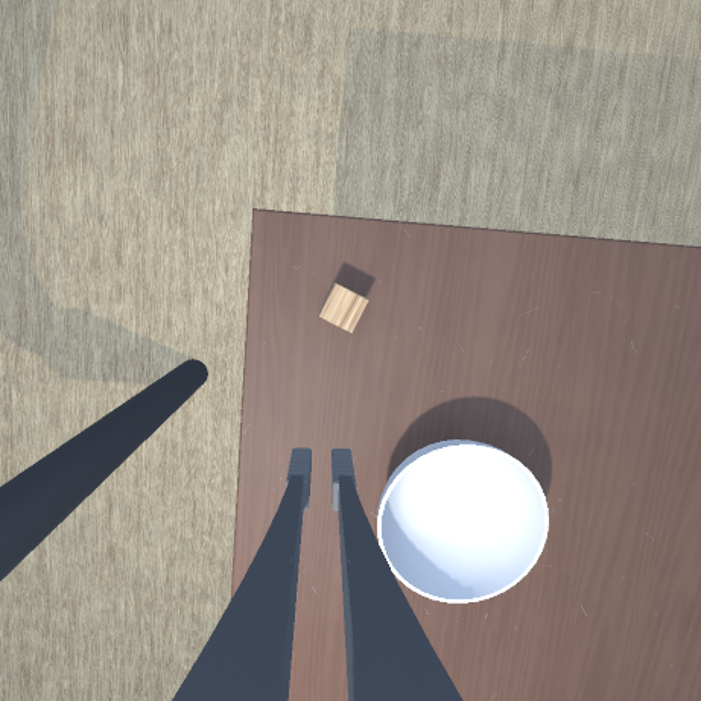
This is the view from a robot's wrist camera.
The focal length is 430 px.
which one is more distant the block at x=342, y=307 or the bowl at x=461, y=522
bowl

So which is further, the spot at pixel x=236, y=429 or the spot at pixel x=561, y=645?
spot at pixel x=236, y=429

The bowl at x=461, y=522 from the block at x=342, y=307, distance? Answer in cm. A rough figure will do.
23

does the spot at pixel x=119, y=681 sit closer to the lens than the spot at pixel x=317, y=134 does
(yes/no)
no

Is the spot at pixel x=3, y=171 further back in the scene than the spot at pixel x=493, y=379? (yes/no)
yes

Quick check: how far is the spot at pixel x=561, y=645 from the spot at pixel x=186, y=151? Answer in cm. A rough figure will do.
132

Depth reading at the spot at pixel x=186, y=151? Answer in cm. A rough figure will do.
119

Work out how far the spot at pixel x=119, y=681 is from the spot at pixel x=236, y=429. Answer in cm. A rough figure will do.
100

